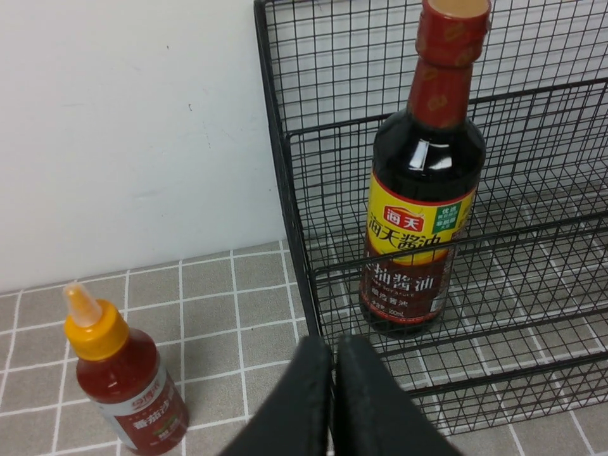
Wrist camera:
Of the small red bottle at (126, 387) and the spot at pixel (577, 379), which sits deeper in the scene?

the spot at pixel (577, 379)

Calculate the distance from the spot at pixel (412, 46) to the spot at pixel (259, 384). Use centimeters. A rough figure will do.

29 cm

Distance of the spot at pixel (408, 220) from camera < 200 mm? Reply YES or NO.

NO

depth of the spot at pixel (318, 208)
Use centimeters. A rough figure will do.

53 cm

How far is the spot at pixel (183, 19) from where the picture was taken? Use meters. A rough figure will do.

0.38 m

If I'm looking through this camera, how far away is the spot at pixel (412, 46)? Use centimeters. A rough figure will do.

43 cm

